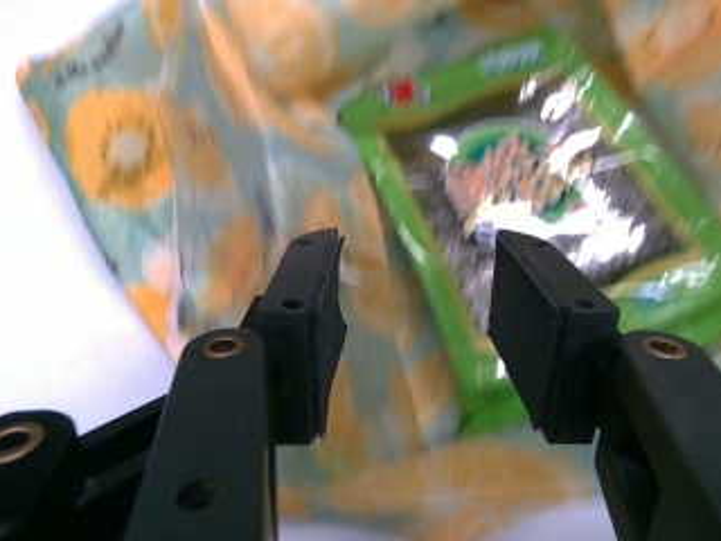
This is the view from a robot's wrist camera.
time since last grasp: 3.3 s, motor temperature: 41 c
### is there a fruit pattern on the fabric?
yes, the fabric is printed with fruit.

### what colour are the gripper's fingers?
the gripper's fingers are black.

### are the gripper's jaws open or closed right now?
they're open, with a gap between them.

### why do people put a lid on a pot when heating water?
it keeps the heat in so the water boils faster.

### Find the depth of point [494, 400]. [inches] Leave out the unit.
5

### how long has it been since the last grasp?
3.3 seconds

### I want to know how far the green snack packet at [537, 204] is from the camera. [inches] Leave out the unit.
7

